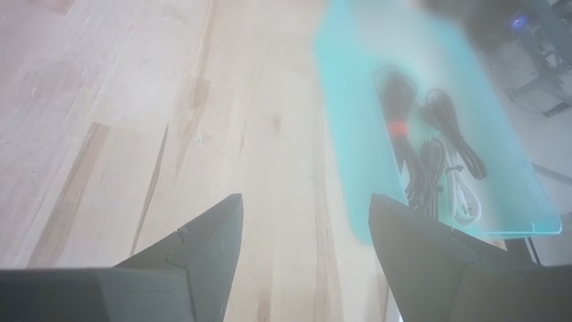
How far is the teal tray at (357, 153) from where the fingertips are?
I estimate 5.2 in.
